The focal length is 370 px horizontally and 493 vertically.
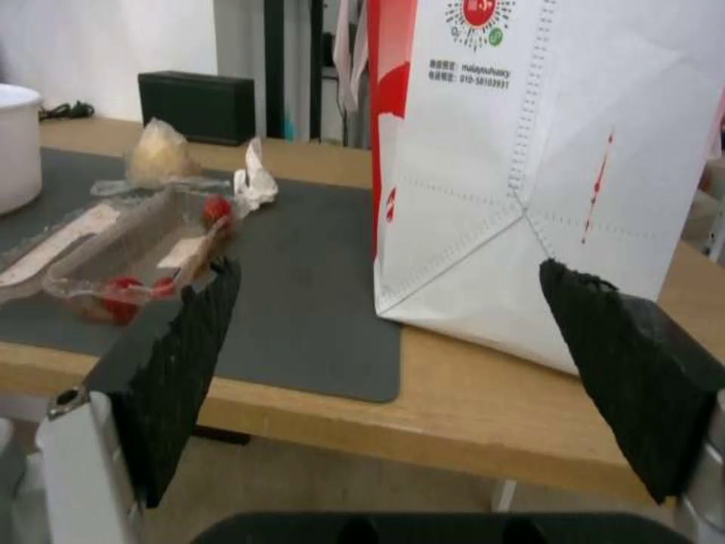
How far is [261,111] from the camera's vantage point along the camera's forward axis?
1.05m

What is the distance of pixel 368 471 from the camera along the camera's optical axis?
1169 millimetres

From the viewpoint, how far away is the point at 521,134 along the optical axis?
25.2 centimetres

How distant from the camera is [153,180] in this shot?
513mm

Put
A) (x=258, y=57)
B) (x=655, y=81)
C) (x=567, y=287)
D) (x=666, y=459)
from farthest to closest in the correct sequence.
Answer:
(x=258, y=57) > (x=655, y=81) > (x=567, y=287) > (x=666, y=459)

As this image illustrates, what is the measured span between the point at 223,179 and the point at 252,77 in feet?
1.77

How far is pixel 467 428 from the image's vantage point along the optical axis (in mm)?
253

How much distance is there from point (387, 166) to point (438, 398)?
146 mm

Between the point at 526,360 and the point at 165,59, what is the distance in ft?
3.03

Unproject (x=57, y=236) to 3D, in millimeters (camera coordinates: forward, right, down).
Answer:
(368, -311, -29)

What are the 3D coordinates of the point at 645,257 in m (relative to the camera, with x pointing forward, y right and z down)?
(0.249, 0.194, -0.008)

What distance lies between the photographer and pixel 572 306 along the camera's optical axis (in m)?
0.11

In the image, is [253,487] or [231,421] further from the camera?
[253,487]

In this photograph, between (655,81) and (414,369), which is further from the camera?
(414,369)

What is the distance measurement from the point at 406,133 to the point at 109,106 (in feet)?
3.08

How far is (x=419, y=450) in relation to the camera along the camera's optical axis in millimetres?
249

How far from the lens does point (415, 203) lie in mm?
295

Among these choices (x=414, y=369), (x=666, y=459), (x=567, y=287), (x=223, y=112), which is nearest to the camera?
(x=666, y=459)

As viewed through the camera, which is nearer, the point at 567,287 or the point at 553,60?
the point at 567,287

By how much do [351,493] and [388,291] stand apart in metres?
0.92

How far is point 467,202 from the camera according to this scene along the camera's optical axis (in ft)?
0.91

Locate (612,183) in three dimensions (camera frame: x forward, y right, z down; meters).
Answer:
(0.241, 0.167, -0.045)
